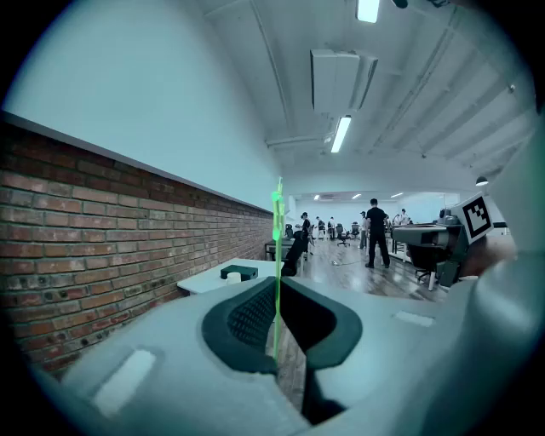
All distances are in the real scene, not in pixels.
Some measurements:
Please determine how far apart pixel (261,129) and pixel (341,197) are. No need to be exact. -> 15 ft
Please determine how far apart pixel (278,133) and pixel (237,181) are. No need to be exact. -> 6 ft
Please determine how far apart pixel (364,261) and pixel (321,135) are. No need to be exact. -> 12 ft
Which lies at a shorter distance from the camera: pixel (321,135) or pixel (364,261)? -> pixel (321,135)
